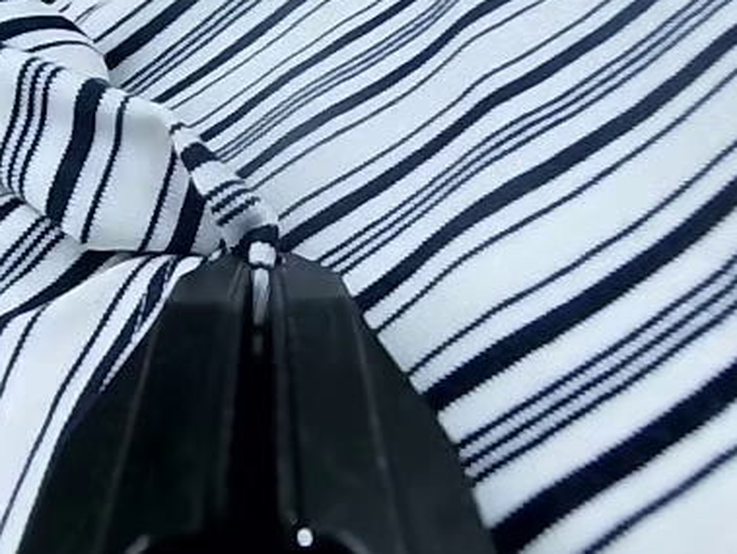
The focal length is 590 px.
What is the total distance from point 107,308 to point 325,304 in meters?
0.044

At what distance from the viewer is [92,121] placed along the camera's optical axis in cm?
10.9

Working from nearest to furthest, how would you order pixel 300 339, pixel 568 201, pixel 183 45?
1. pixel 300 339
2. pixel 568 201
3. pixel 183 45

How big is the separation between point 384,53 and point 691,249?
0.226 feet

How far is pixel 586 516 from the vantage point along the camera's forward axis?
0.080m

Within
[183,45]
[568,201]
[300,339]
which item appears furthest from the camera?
[183,45]

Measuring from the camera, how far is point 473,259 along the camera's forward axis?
9.7 cm

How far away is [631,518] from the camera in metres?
0.080

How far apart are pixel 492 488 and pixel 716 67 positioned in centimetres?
8.8

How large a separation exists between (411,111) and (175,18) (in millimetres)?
73

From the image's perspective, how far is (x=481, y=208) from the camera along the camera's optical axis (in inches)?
4.01

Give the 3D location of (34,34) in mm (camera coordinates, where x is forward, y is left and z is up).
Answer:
(133, 83, 60)

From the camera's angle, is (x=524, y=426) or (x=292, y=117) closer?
(x=524, y=426)

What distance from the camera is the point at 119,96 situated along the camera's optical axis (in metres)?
0.111

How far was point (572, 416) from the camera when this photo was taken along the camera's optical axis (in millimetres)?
86

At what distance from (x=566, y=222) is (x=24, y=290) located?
9.6 centimetres

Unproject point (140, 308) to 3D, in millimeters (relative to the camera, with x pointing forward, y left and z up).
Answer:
(95, 38, -5)

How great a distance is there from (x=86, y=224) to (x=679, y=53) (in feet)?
0.382

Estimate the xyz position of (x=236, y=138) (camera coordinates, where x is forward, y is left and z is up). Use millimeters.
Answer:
(119, 28, 29)

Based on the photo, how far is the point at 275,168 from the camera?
4.49 inches

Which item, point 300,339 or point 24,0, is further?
point 24,0

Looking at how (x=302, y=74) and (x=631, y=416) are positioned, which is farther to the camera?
(x=302, y=74)

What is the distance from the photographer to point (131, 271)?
0.101m
